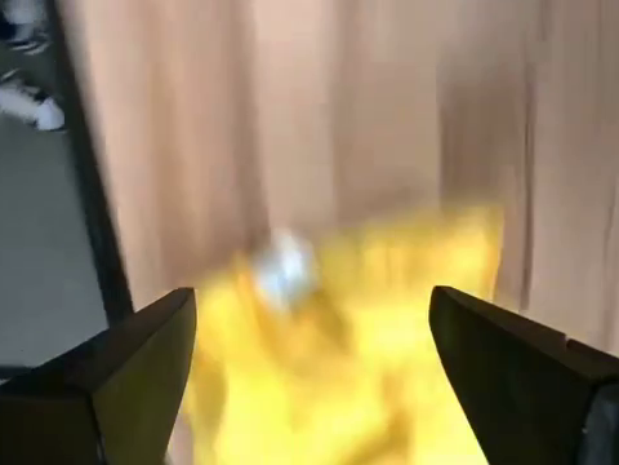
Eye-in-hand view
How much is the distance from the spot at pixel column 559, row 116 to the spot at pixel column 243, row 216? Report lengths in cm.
about 16.3cm
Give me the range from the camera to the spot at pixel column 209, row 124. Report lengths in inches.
about 8.9in
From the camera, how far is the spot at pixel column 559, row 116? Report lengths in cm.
about 20.2cm
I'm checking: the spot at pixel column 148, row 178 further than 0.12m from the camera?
yes
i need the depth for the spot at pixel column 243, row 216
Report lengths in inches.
about 9.4in
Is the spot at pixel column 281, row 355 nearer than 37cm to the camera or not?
yes
